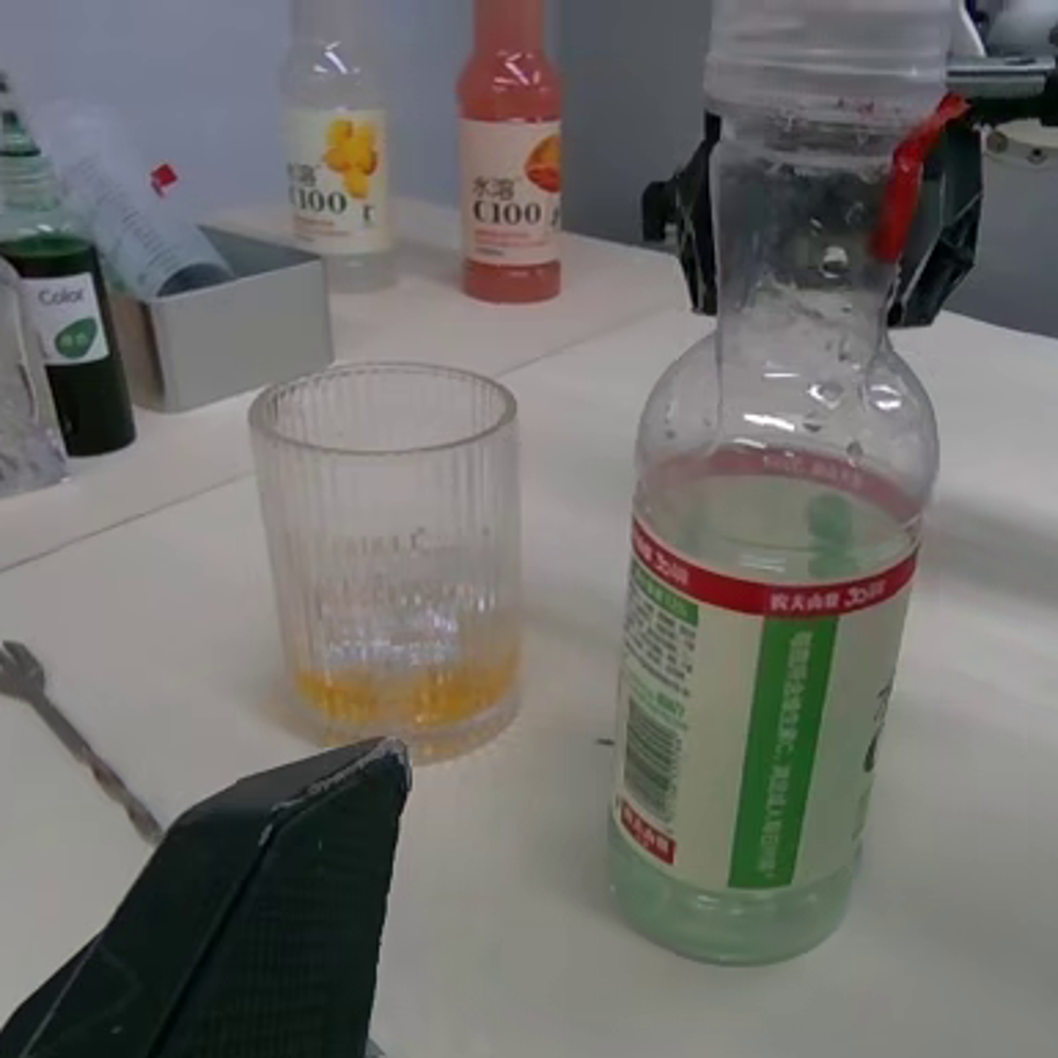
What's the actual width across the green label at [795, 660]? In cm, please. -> About 1.4 centimetres
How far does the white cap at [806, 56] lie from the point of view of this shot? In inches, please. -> About 6.7 inches
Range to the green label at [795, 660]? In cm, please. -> About 21.2 centimetres
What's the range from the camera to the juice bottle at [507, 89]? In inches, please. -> About 24.7 inches
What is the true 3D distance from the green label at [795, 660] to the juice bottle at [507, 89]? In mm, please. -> About 546 millimetres
